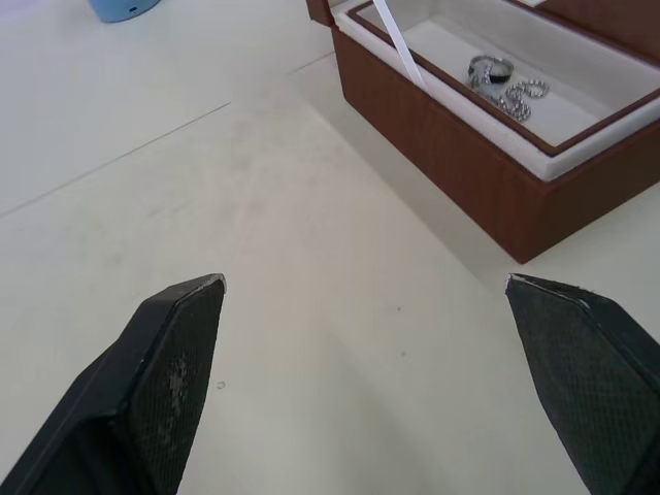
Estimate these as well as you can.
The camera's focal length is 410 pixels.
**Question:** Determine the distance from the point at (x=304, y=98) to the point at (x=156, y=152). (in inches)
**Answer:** about 4.6 in

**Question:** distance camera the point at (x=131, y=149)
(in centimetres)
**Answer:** about 30.9 cm

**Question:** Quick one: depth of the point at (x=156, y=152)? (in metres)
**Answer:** about 0.299 m

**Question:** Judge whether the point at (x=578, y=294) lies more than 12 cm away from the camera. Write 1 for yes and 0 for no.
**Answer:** 0

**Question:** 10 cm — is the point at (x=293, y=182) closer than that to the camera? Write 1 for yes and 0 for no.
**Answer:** 0

